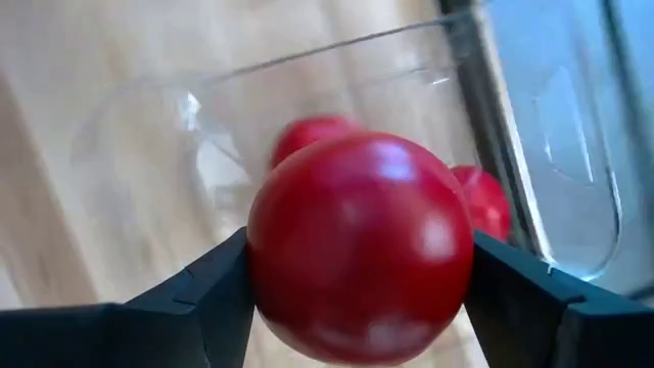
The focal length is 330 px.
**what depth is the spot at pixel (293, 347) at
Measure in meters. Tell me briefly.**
Looks like 0.087 m.

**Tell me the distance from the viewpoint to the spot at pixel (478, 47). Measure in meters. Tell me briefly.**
About 0.269 m.

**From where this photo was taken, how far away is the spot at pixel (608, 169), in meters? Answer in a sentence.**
I'd say 0.324 m.

